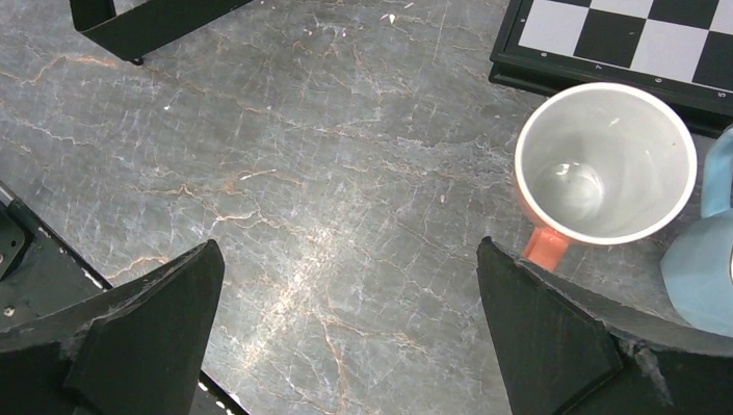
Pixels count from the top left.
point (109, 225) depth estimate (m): 0.409
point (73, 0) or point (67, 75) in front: point (73, 0)
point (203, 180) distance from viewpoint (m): 0.393
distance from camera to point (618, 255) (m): 0.310
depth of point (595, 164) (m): 0.306
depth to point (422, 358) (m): 0.329
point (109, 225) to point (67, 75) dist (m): 0.172
